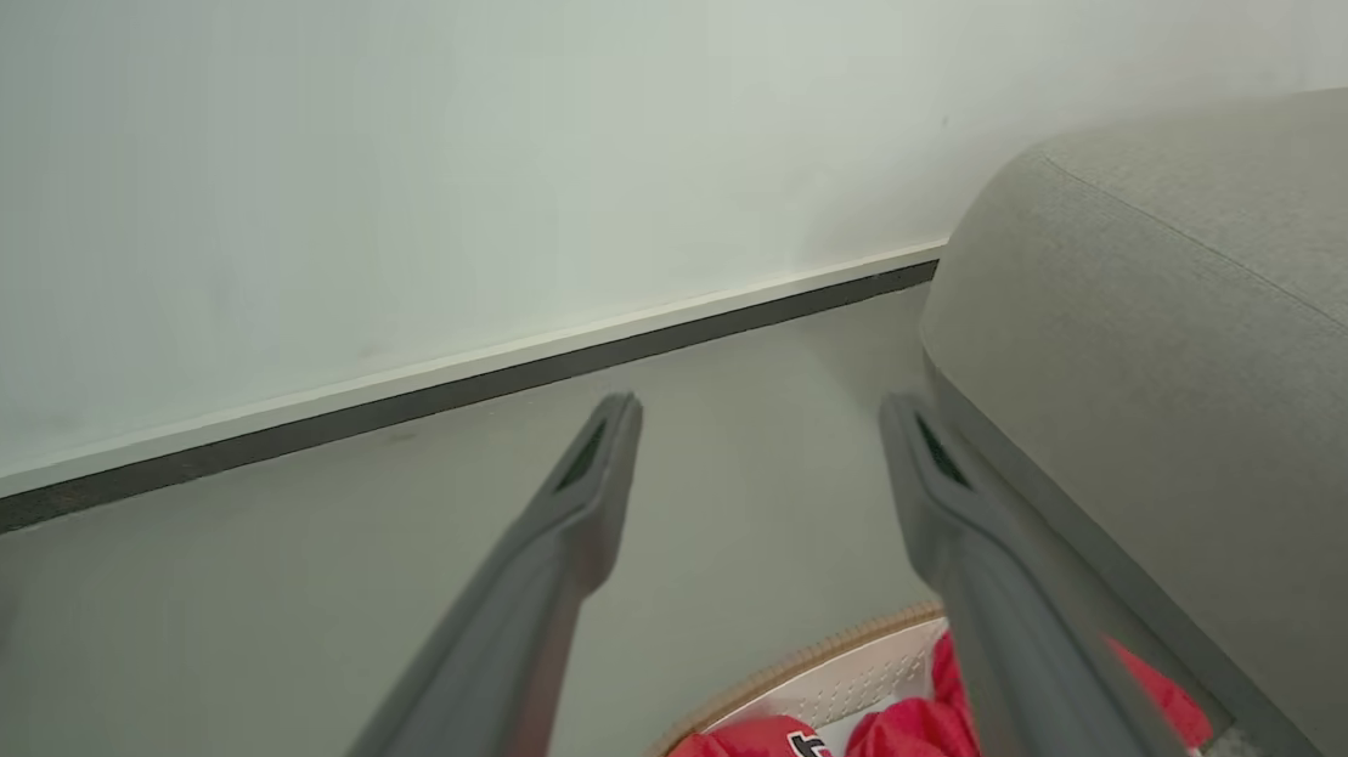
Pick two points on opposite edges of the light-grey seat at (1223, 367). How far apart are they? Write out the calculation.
Real size ≈ 47.7 cm
Opposite edges: (1223, 108), (1223, 702)
Size in the image = 702 - 108 = 594 px
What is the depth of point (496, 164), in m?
0.51
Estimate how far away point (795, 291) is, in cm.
76.9
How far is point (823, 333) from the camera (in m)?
0.80
